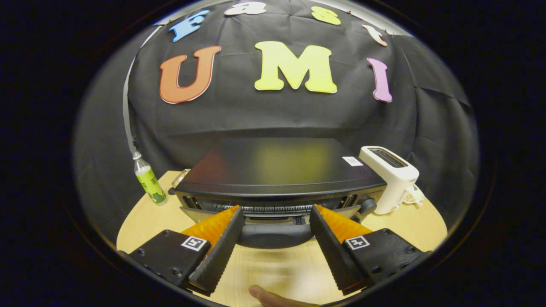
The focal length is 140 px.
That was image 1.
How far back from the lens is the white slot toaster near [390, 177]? 24.6cm
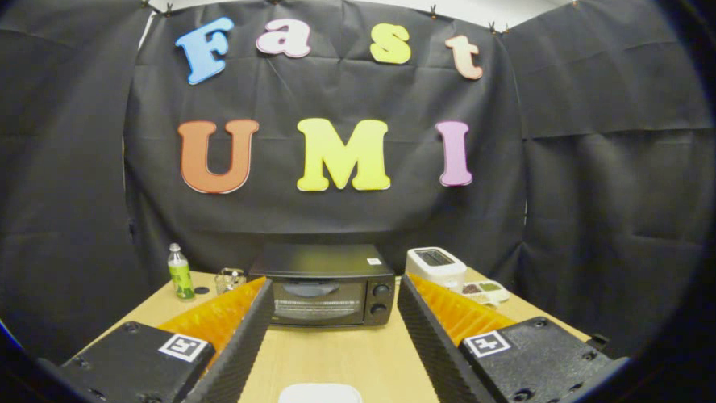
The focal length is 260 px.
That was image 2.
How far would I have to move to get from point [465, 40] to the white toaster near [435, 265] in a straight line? 123.7cm
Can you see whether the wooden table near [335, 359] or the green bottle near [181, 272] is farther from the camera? the green bottle
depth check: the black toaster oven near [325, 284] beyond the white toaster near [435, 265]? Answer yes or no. no
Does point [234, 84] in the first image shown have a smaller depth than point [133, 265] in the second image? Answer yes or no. yes
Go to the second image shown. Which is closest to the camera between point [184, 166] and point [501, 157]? point [184, 166]
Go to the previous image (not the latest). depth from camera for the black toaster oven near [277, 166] 21.5cm
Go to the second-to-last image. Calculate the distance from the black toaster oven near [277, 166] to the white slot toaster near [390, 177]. 27.2cm
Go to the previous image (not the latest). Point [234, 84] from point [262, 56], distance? 18.4cm
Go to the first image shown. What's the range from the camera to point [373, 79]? 45.3cm
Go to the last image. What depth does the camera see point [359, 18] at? 94.8cm
